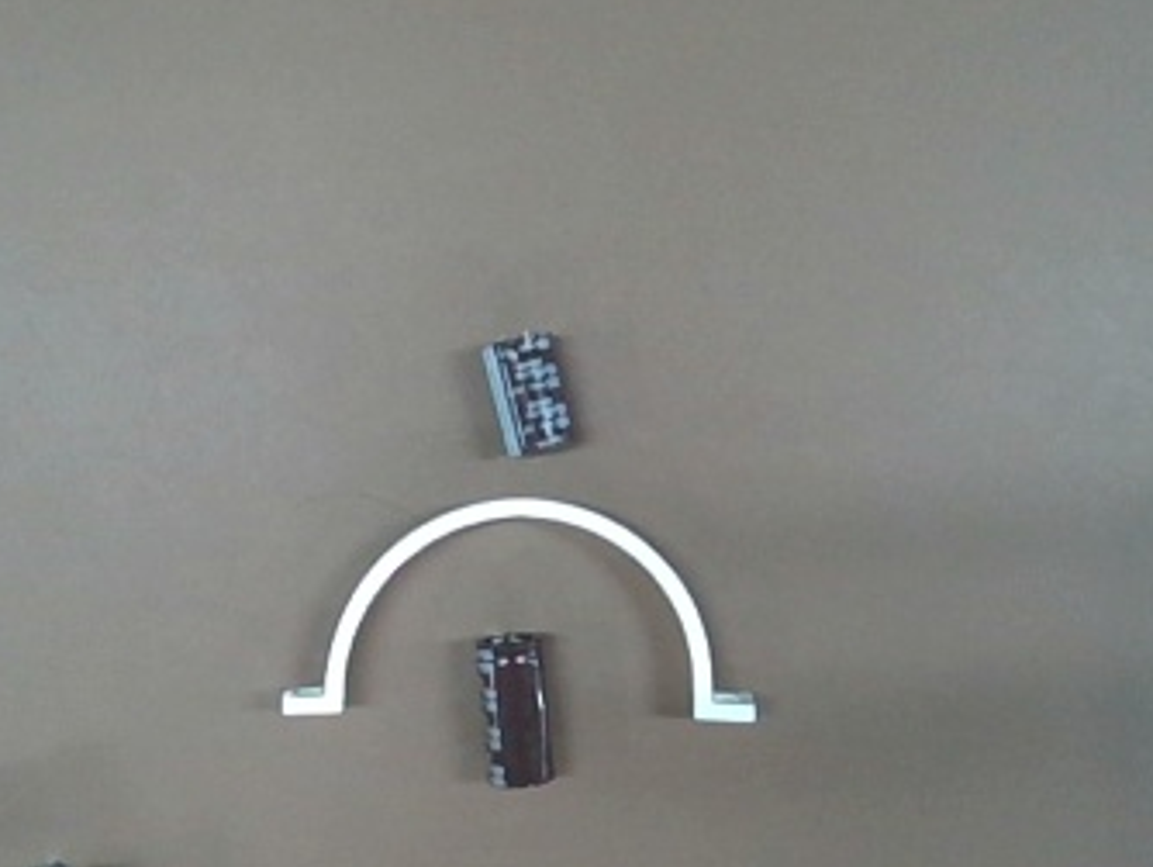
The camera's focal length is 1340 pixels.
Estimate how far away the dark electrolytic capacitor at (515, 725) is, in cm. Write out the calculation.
Actual size ≈ 6.3 cm
Edges: (508, 633), (521, 784)
Apparent size = √((521 − 508)² + (784 − 633)²) = 152 px
Depth = focal length × actual size ÷ apparent size = 1340 × 6.3 ÷ 152 = 55.5 cm
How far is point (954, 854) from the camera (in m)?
0.589
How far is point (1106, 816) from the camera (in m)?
0.587
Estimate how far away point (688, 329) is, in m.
0.570
